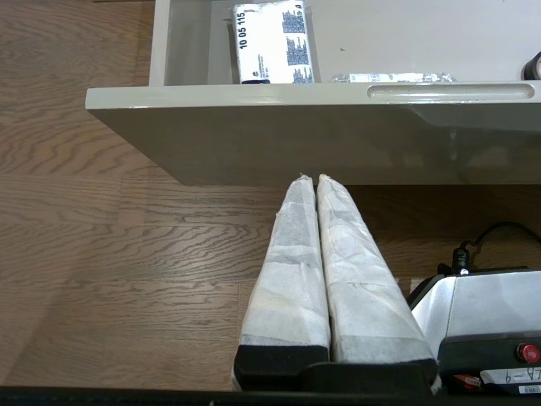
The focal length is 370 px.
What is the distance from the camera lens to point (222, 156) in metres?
0.372

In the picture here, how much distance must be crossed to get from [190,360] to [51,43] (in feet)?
3.032

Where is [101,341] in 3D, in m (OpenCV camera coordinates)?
(-0.381, 0.314, 0.835)

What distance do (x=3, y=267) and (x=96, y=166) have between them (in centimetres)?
32.4

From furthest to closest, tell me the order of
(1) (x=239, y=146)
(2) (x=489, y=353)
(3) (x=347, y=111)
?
(2) (x=489, y=353), (1) (x=239, y=146), (3) (x=347, y=111)

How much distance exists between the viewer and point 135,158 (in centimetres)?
93.1

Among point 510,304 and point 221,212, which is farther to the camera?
point 221,212

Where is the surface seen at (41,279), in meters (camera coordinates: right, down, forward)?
(-0.540, 0.182, 0.881)

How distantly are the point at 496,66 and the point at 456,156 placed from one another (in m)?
0.230

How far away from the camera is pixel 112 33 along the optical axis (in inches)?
40.40

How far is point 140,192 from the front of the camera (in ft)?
2.984

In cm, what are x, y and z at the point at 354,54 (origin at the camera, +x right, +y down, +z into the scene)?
(11.8, -20.8, 51.2)

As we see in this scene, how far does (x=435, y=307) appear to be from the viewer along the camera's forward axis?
0.559m

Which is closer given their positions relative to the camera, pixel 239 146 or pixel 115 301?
pixel 239 146

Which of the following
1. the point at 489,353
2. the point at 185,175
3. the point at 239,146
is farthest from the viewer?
the point at 489,353

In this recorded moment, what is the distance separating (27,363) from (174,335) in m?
0.348

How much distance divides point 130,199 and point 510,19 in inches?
32.53

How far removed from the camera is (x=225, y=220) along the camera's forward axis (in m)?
0.876

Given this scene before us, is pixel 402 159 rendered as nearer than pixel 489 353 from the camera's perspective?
Yes

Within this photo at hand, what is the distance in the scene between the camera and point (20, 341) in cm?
85.7

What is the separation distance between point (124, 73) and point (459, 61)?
830 mm

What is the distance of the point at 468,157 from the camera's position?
14.05 inches

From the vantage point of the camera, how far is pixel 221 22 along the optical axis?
21.06 inches
